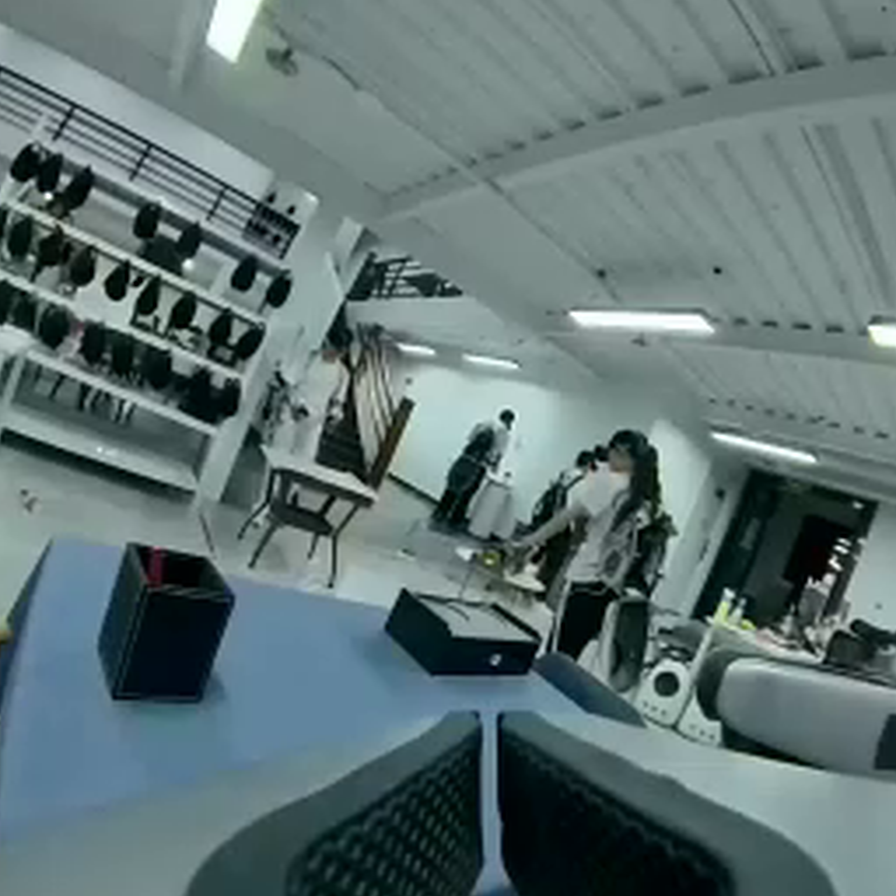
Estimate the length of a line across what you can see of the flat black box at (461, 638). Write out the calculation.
True size ≈ 26.3 cm
Opposite edges: (385, 625), (537, 652)
Size in the image = √((537 - 385)² + (652 - 625)²) = 154 px
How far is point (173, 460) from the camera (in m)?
3.561
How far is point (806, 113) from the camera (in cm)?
152.2
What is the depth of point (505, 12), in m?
1.830
